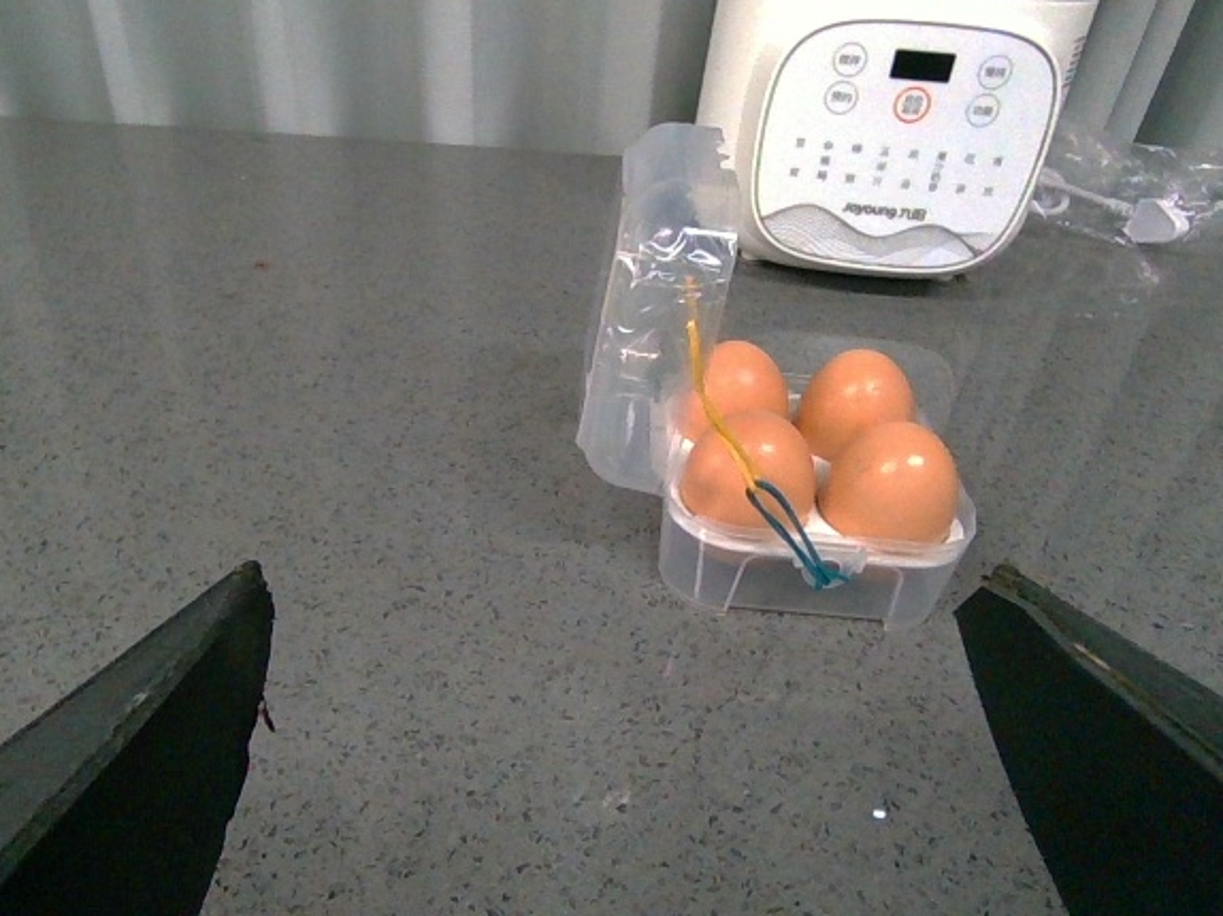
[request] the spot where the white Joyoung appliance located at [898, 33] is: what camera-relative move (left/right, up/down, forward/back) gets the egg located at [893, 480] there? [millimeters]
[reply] 76 to the right; 222 up; 176 forward
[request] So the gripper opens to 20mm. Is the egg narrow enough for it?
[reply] No.
